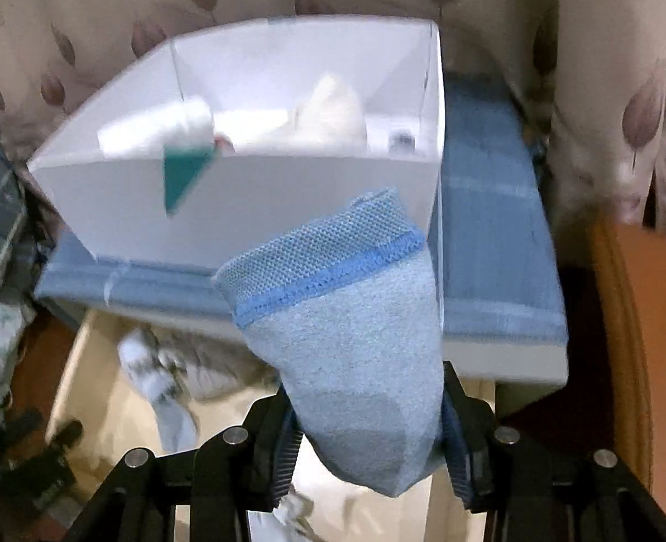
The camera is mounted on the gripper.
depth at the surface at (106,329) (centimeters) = 33.6
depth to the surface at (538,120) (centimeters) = 38.2
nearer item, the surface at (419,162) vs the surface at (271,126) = surface at (419,162)
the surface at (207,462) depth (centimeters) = 6.6
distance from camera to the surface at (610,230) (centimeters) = 21.3
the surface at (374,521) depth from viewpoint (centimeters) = 25.5
